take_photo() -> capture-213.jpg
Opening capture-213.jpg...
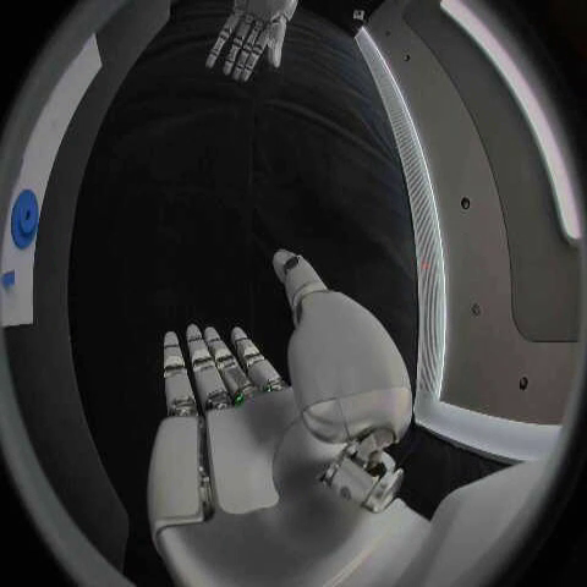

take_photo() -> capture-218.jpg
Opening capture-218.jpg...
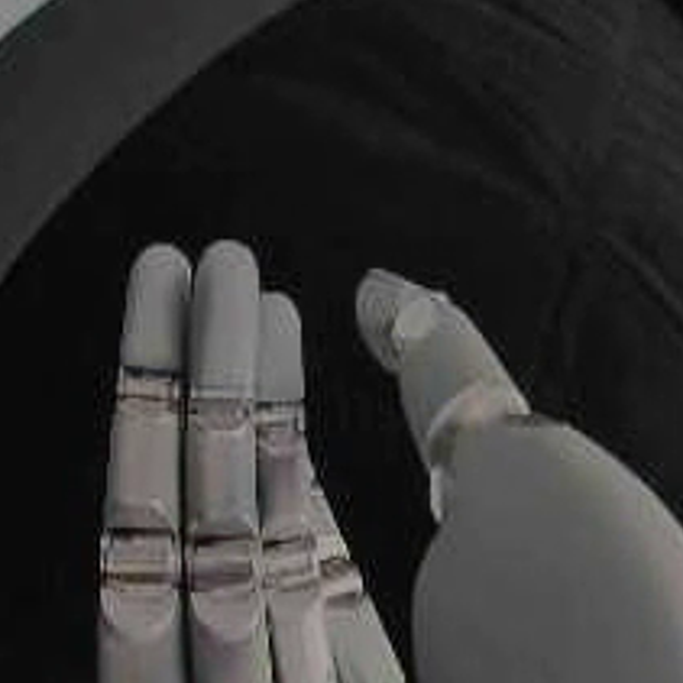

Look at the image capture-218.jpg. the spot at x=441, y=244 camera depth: 77.4 cm
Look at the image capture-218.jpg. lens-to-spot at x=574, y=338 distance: 76.6 cm
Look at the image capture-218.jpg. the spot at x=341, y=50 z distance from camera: 92.1 cm
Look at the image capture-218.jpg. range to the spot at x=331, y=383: 62.2 cm
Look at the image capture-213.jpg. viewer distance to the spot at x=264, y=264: 62.7 cm
